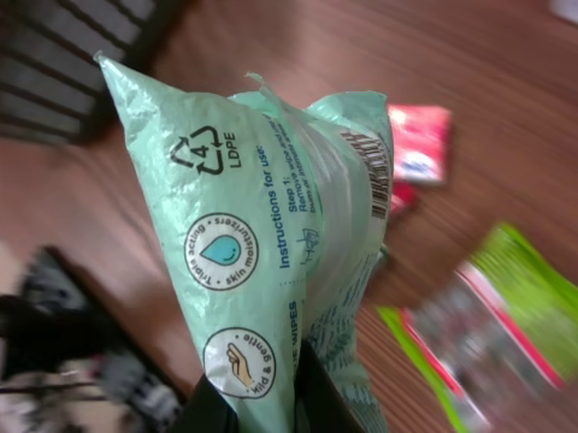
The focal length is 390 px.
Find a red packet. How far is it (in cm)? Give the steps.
Pixel: (418, 122)
Endpoints: (416, 182), (419, 106)
Size in pixels = √((419 − 416)² + (182 − 106)²) = 76 px
Real size ≈ 7.7 cm
Depth = focal length × real size ÷ size in pixels = 390 × 7.7 ÷ 76 = 39.5 cm
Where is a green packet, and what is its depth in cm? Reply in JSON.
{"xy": [511, 332], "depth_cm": 34.2}
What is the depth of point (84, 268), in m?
0.543
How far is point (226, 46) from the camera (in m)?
0.504
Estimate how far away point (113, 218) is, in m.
0.535
